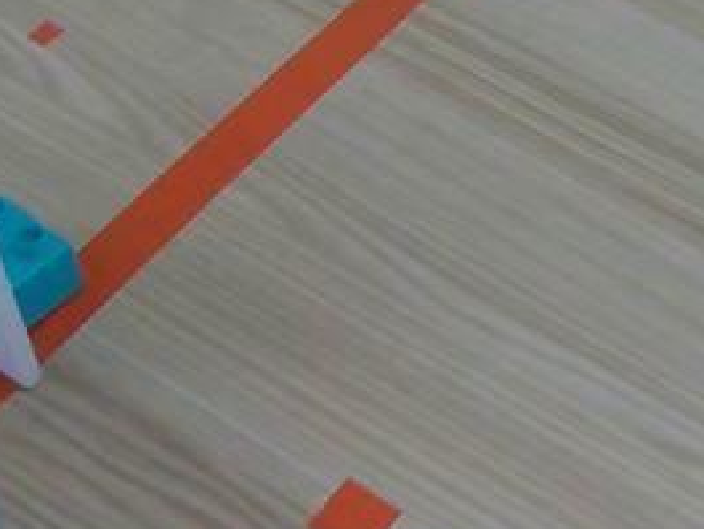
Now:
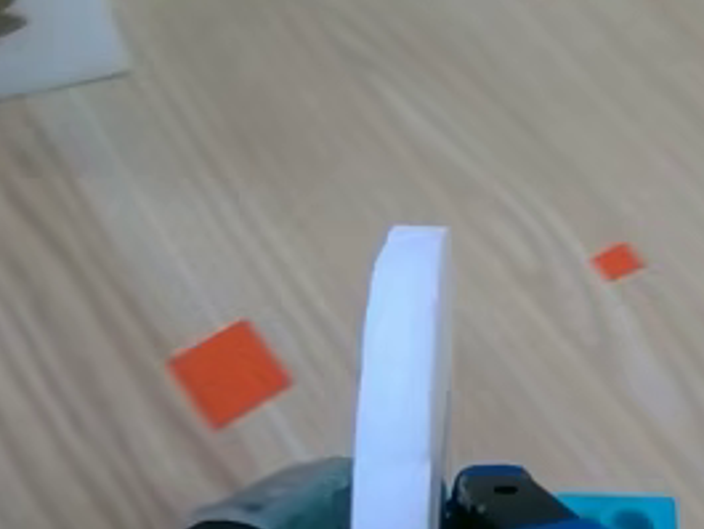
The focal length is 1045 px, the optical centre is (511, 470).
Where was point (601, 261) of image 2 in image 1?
[34, 36]
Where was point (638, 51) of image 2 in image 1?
out of view
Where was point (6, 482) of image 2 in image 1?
out of view
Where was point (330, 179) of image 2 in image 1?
out of view
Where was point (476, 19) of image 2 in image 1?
out of view
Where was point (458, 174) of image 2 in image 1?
out of view
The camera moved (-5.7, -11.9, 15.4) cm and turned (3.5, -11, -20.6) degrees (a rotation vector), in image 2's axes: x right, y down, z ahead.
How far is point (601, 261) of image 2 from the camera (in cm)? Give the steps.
In image 1: (34, 36)
Lens distortion: too large to triangulate
Estimated depth ~ 24.1 cm
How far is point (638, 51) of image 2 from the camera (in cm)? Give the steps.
In image 1: out of view, so can't triangulate
Estimated depth ~ 27.4 cm
